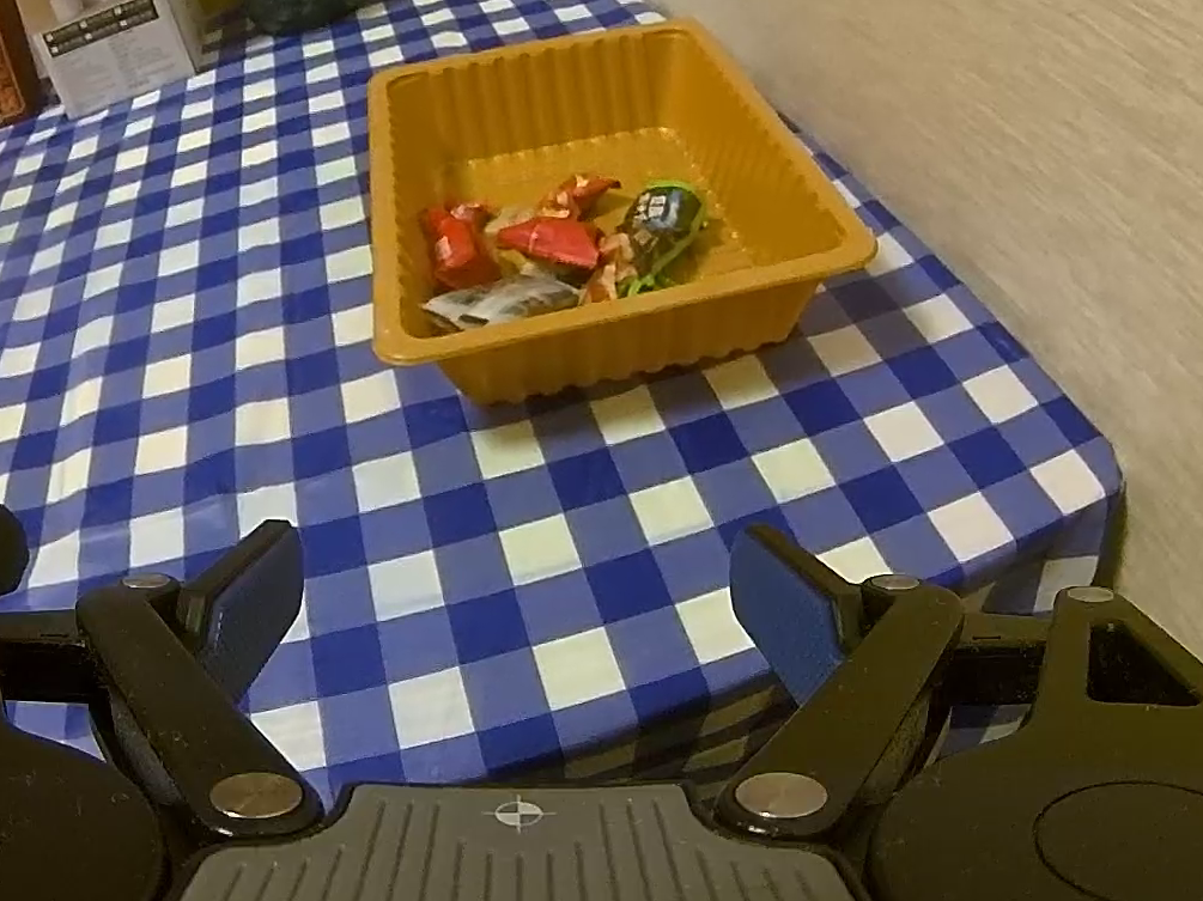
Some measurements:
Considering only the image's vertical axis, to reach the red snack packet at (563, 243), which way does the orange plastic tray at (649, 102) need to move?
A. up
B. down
B
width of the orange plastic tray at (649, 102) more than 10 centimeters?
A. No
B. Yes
B
